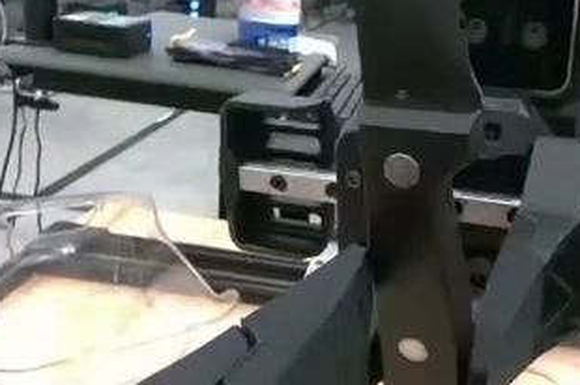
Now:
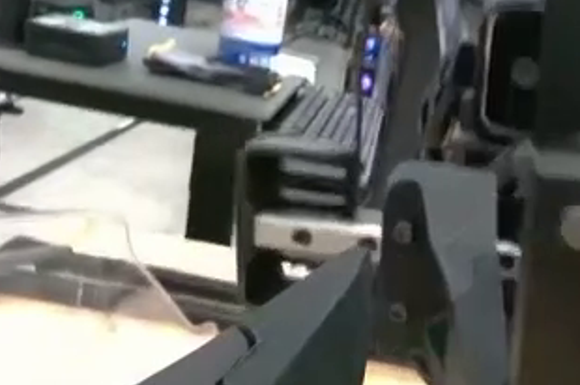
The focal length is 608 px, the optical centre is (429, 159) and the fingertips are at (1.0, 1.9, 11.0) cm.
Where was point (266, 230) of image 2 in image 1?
[248, 177]
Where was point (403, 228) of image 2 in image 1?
[353, 175]
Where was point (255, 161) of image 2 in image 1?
[235, 115]
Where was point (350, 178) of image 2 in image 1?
[323, 130]
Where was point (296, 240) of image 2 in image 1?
[273, 185]
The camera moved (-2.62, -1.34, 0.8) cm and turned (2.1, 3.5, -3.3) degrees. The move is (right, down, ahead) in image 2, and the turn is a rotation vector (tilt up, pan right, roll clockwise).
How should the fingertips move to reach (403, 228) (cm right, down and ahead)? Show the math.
Same point in image 1: (353, 175)
Lens distortion: small
Without the rotation = (353, 175) rotated by (-2.1, -3.5, 3.3) degrees = (313, 192)
Parallax in x = 313 - 403 = -90 px
Pixels from centre = 313 - 429 = -116 px
Depth = (focal length * move right - pixels from centre * move ahead) / parallax = (608 * (-2.62) - (-116) * 0.8) / (-90) = (-1592.96 - (-92.8)) / (-90) = -1500.16 / (-90) = 16.7 cm
Right of the camera = (x - centre x) * depth / focal length = (403 - 429) * 16.7 / 608 = -0.7 cm
Down from the camera = (y - centre y) * depth / focal length = (228 - 159) * 16.7 / 608 = 1.9 cm
From the fingertips = (right, down, depth) - fingertips = (-0.7, 1.9, 16.7) - (1.0, 1.9, 11.0) = (-1.7, 0.0, 5.7) cm
Between the fingers? no
